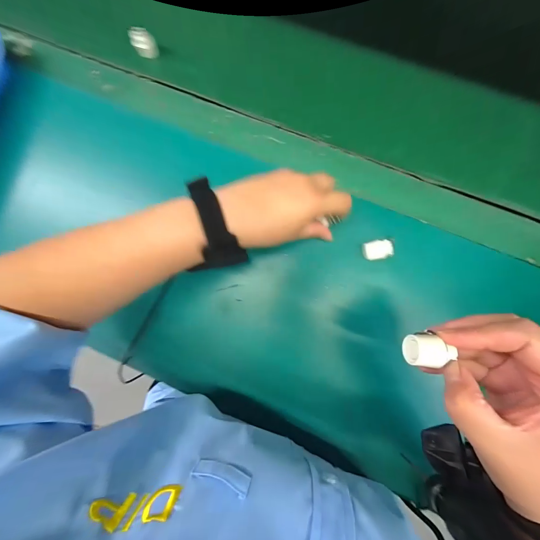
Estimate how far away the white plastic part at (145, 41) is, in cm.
37.3
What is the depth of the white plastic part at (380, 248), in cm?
32.1
